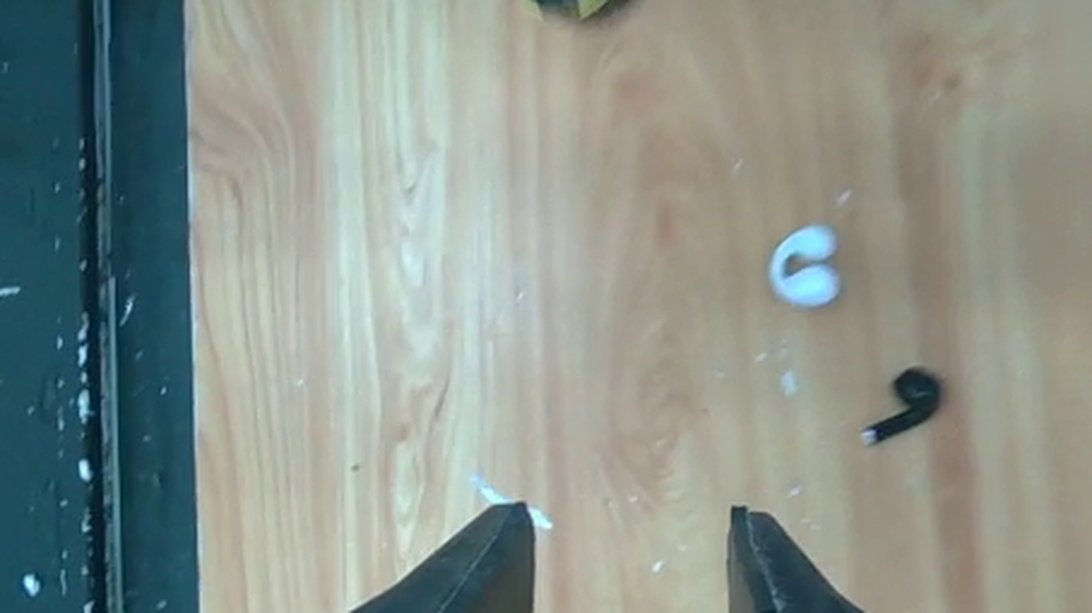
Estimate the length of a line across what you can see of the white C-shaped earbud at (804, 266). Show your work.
Real span ≈ 2.8 cm
Edges: (804, 229), (804, 306)
Apparent span = 306 − 229 = 77 px
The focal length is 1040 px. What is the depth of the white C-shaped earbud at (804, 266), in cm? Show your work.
Distance from the camera = focal length × real span ÷ apparent span = 1040 × 2.8 ÷ 77 = 37.8 cm
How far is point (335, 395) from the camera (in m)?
0.366
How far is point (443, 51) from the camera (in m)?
0.378
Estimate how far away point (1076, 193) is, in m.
0.372
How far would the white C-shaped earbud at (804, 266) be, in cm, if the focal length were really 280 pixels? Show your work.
Distance from the camera = focal length × real span ÷ apparent span = 280 × 2.8 ÷ 77 = 10.2 cm
